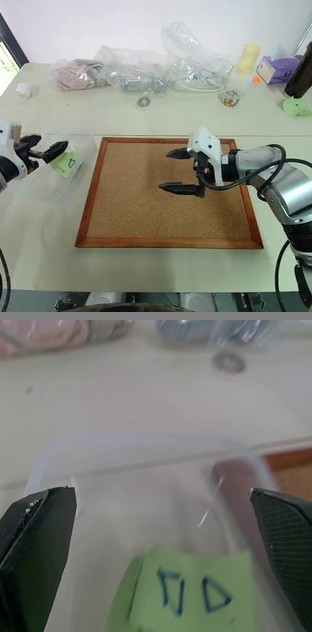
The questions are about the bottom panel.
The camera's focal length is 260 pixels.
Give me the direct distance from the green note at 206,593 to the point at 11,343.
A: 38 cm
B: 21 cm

A

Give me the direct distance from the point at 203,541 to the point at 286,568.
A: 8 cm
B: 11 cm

B

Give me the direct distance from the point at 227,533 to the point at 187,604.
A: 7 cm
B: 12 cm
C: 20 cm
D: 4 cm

A

